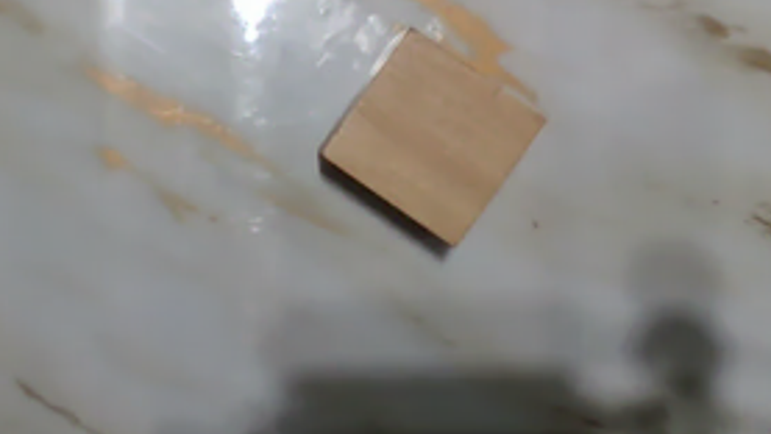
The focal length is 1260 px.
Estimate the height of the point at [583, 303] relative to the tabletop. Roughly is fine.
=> 0 millimeters.
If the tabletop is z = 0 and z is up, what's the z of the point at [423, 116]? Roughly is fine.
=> 47 millimeters.
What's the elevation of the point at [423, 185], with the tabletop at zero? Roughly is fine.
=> 47 millimeters.
